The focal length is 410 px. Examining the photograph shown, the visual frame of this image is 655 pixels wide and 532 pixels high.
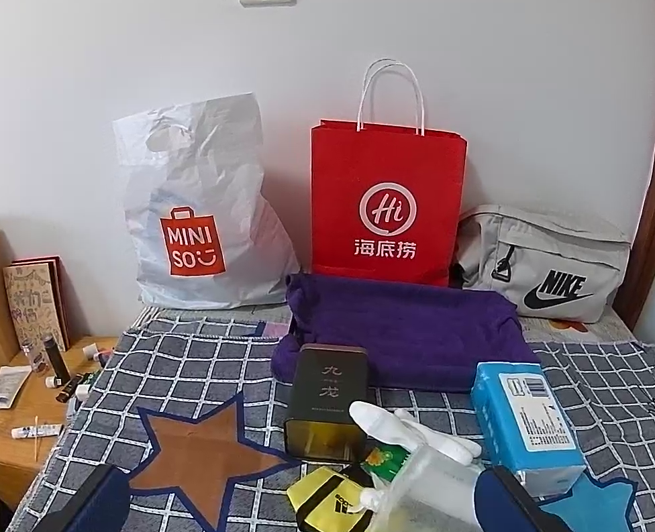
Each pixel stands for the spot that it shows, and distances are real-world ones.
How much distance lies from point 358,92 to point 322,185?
0.19 metres

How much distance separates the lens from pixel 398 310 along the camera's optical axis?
0.64m

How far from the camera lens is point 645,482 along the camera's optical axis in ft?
1.12

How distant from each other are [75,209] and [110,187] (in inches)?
3.94

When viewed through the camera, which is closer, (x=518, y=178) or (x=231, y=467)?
(x=231, y=467)

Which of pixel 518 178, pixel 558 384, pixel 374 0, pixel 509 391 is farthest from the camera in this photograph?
pixel 518 178

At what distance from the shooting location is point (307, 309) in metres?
0.61

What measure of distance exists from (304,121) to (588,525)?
0.69 metres

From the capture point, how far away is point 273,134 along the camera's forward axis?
2.231 ft

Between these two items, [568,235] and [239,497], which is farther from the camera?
[568,235]

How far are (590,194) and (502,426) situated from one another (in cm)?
59.0

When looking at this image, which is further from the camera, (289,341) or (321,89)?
(321,89)

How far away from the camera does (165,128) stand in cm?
47.9

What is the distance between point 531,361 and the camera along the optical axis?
49.8cm

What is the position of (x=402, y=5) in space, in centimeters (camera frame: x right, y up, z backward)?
(12.7, 44.3, -58.4)

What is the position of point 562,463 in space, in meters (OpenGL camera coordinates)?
(0.236, -0.179, -0.322)

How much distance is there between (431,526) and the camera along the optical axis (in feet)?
0.93

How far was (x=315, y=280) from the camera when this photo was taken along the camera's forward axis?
658mm

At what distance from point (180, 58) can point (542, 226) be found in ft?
2.17

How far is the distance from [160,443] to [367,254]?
41.1cm

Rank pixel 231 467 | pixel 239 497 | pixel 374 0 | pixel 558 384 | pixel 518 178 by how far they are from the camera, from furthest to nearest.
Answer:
pixel 518 178, pixel 374 0, pixel 558 384, pixel 231 467, pixel 239 497

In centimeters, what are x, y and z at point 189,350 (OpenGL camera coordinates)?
(-18.9, -11.2, -53.5)

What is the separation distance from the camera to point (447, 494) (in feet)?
0.96
